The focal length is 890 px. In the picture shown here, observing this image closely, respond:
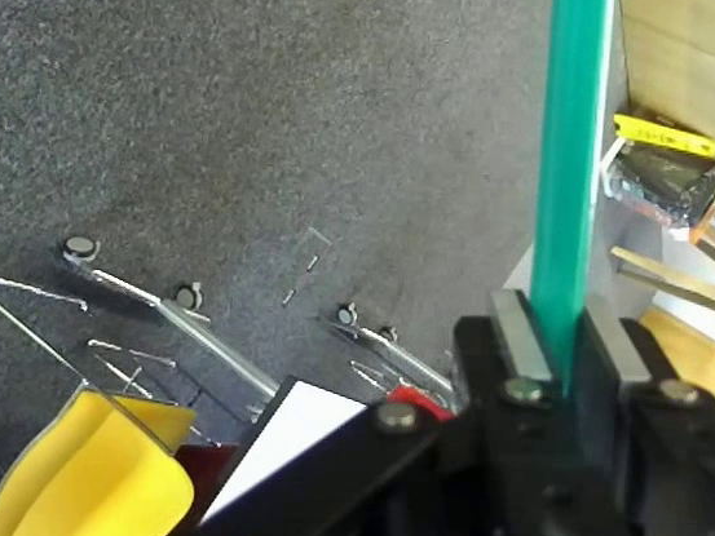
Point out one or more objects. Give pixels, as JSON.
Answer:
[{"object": "hanger", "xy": [581, 39]}]

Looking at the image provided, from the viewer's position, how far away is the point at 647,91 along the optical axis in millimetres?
5345

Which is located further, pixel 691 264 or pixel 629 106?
pixel 691 264

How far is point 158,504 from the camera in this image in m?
1.632

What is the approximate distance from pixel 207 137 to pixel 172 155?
124 mm

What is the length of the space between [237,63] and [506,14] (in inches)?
60.12

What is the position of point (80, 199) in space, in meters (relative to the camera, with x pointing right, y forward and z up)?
(-0.654, 2.104, 0.163)

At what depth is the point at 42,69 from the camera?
1810 mm

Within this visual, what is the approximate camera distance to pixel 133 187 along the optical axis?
2.225m

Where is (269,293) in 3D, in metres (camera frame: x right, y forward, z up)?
(-0.303, 3.076, -0.089)

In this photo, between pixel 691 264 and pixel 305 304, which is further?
pixel 691 264

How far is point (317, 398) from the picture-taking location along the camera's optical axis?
184.4cm

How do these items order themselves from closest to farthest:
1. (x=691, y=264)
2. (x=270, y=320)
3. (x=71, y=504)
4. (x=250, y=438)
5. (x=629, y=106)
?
(x=71, y=504)
(x=250, y=438)
(x=270, y=320)
(x=629, y=106)
(x=691, y=264)

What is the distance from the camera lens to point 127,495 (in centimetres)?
163.1

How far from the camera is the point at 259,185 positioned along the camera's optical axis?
2669mm

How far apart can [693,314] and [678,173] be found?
11.281 ft

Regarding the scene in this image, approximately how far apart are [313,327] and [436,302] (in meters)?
1.203

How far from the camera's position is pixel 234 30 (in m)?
2.212
